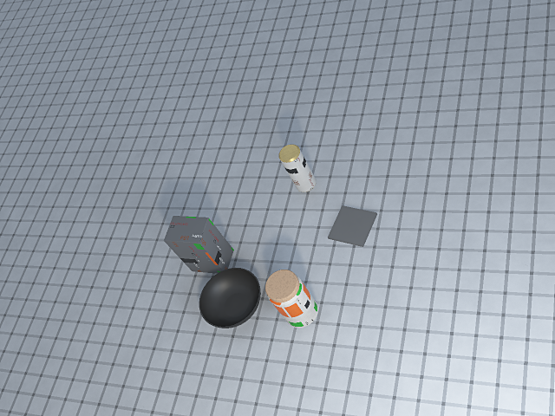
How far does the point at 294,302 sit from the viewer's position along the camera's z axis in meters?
1.503

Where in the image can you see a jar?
[291, 298]

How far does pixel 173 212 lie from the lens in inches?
75.29

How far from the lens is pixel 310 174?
1.761 metres

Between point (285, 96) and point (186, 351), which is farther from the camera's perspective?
point (285, 96)

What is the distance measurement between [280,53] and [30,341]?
3.419 feet

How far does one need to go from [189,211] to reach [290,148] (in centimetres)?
35.1

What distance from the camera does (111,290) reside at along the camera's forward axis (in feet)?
6.042

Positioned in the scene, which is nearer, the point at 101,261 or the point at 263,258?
the point at 263,258

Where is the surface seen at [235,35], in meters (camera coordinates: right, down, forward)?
(-0.128, -0.525, 2.219)

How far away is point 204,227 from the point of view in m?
1.647

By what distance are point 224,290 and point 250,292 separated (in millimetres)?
66

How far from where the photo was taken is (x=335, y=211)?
68.35 inches

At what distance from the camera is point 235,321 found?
1.655 m

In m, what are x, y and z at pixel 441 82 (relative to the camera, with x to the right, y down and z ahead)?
(0.415, -0.316, 1.837)

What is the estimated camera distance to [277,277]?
152.1 cm

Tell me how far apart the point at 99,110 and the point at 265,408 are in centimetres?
115.2

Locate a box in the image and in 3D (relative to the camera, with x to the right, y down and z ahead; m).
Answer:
(199, 243), at (-0.176, 0.081, 1.632)
